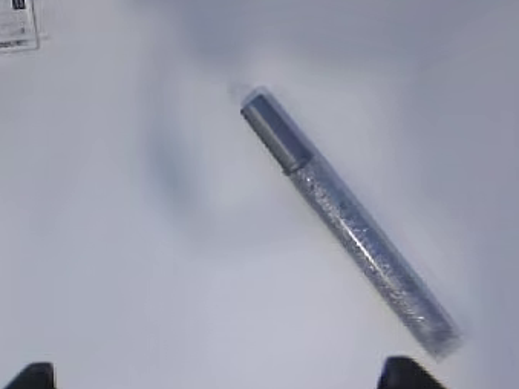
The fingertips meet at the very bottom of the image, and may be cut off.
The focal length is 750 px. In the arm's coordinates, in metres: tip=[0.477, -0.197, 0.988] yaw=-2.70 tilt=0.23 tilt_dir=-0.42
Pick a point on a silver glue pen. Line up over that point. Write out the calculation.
Silver glue pen: pixel (352, 225)
Going straight down, the gripper lands at: (273, 168)
Offset right in the image: about 0.032 m
Offset up in the image: about -0.021 m
Image right, in the arm's axes = (cos(yaw), sin(yaw)) = (cos(-2.70), sin(-2.70)) = (-0.904, -0.427)
Image up, in the arm's axes = (-sin(yaw), cos(yaw)) = (0.427, -0.904)
Move = offset right * image right + offset up * image up = 0.032 * (-0.904, -0.427) + (-0.021) * (0.427, -0.904) = (-0.038, 0.005) m
New position = tip + move = (0.477, -0.197) + (-0.038, 0.005) = (0.439, -0.192) m
Distance to move = sqrt((-0.038)^2 + 0.005^2) = 0.038 m
Lined up to begin with (within 0.02 m)? 0.038 >= 0.02, so no
